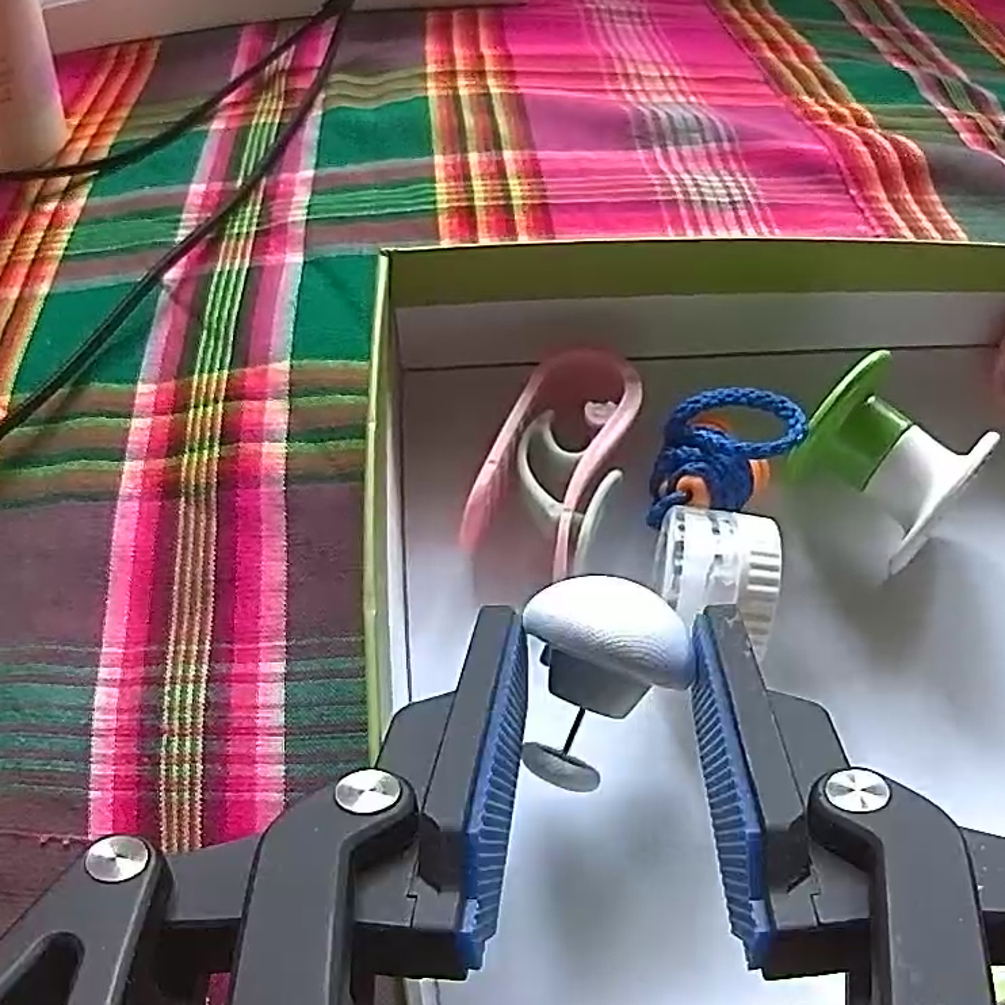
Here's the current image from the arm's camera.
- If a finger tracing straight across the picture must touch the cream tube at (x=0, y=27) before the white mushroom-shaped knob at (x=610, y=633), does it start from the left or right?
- left
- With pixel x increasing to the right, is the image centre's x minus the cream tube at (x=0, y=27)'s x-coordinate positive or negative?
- positive
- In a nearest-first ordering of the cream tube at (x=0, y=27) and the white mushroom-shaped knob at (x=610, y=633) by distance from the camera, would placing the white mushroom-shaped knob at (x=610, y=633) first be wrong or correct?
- correct
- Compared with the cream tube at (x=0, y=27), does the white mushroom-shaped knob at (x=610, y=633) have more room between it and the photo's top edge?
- yes
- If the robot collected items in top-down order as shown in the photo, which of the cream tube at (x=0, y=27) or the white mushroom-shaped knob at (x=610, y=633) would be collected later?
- the white mushroom-shaped knob
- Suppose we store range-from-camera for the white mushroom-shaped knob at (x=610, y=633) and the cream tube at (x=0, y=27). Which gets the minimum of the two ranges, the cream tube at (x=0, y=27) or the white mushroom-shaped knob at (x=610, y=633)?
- the white mushroom-shaped knob
